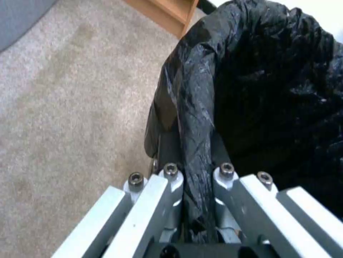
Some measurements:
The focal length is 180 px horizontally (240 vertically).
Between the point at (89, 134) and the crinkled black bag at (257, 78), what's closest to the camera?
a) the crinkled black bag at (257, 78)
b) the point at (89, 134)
a) the crinkled black bag at (257, 78)
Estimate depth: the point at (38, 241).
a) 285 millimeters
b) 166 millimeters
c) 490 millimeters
a) 285 millimeters
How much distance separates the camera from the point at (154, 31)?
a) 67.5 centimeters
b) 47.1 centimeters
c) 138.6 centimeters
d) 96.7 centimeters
a) 67.5 centimeters
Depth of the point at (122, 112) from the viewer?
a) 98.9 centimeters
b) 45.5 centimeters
b) 45.5 centimeters
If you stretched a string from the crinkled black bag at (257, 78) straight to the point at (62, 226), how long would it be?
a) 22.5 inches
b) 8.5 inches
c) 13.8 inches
c) 13.8 inches
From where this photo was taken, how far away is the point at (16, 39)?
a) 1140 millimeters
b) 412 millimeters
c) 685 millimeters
b) 412 millimeters
